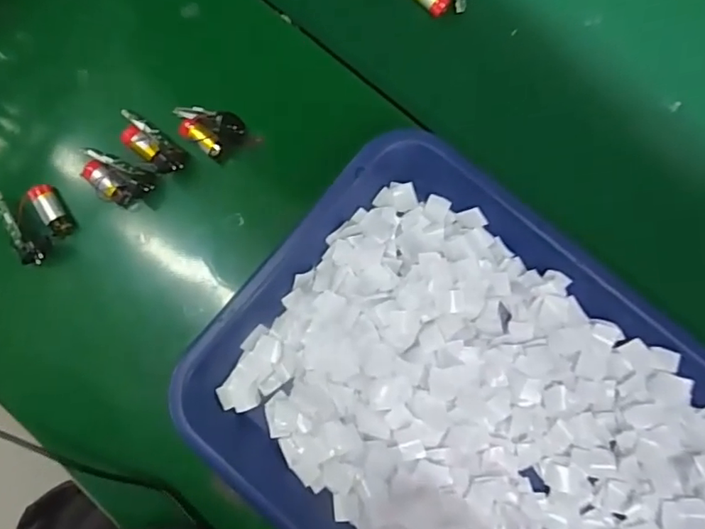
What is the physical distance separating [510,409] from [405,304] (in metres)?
0.094

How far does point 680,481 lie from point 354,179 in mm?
283

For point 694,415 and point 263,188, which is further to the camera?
point 263,188

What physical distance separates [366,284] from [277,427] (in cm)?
11.2

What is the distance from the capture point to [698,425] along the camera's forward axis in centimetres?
38.9

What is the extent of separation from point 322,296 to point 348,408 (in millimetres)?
73

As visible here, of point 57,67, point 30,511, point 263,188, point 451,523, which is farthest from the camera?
point 263,188

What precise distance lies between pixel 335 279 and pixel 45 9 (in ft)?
1.405

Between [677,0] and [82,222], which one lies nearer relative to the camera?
[677,0]

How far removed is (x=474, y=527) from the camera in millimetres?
361

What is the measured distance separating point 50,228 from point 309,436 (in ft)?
0.746

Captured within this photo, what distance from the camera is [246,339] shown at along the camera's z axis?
360 millimetres

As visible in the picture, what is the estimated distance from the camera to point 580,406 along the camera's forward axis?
1.250 feet

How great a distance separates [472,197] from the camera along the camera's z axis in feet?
1.214

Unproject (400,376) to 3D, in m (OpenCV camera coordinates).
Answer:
(0.028, 0.070, 0.356)

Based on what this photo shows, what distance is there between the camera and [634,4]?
0.591m

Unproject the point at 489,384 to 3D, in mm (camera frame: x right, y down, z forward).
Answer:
(86, 76, 369)

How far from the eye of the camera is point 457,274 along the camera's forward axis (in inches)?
14.56

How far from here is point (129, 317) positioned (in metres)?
0.778

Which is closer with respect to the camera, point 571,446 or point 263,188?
point 571,446

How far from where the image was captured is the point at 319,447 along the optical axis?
0.358 metres

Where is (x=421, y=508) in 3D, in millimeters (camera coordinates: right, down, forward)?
(40, 151, 359)

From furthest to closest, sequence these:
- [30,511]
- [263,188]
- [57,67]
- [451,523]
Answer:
[263,188] → [57,67] → [30,511] → [451,523]
